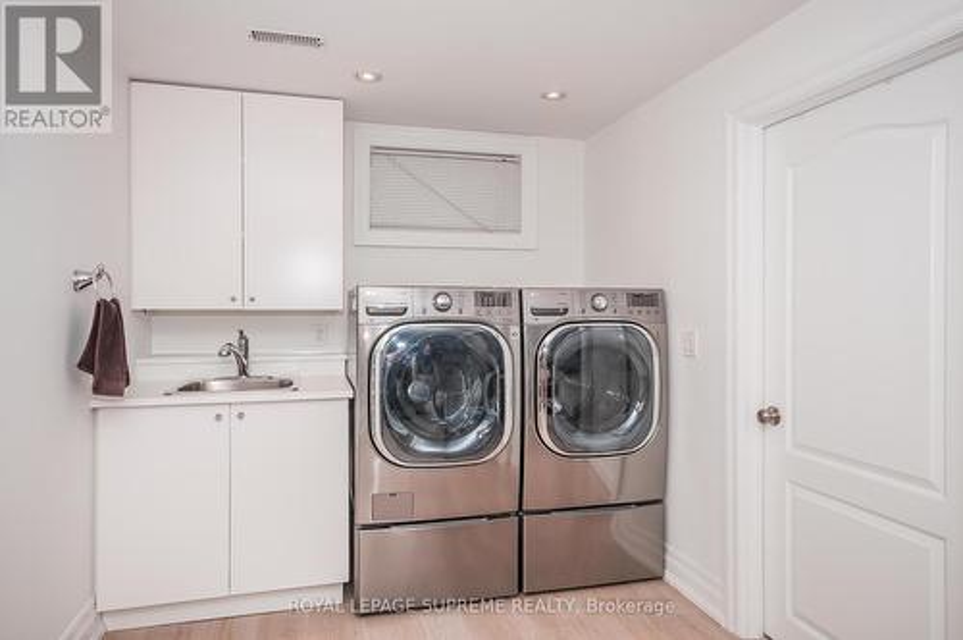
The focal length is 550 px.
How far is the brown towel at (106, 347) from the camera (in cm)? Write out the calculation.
Edge pixels: (98, 299), (110, 396)
Actual size ≈ 35.1 cm
Apparent size = √((110 − 98)² + (396 − 299)²) = 98 px
Distance from the camera = focal length × actual size / apparent size = 550 × 35.1 / 98 = 197.0 cm
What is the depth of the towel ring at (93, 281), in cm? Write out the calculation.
Edge pixels: (70, 280), (113, 280)
Actual size ≈ 15.6 cm
Apparent size = 113 − 70 = 43 px
Distance from the camera = focal length × actual size / apparent size = 550 × 15.6 / 43 = 199.5 cm
